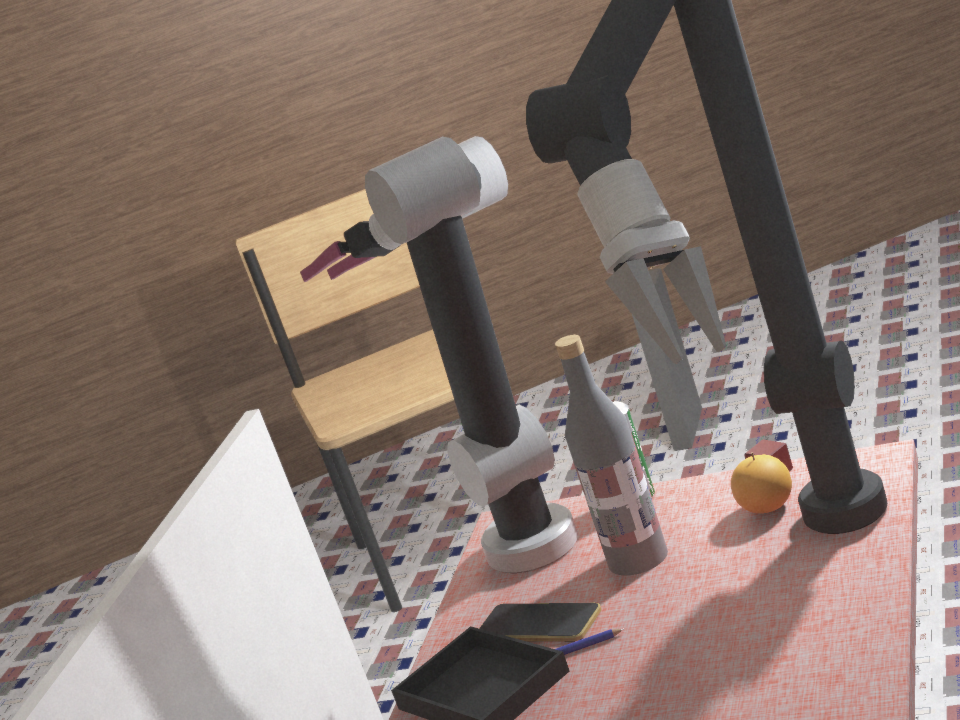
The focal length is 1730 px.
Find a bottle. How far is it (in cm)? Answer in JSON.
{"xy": [609, 470], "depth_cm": 203.2}
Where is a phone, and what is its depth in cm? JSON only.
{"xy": [542, 621], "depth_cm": 203.6}
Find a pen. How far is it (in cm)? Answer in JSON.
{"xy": [589, 641], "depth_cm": 196.5}
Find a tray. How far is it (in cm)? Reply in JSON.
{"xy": [481, 678], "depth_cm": 197.4}
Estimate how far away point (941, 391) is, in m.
4.11
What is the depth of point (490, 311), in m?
4.82
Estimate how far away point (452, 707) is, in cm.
189.2
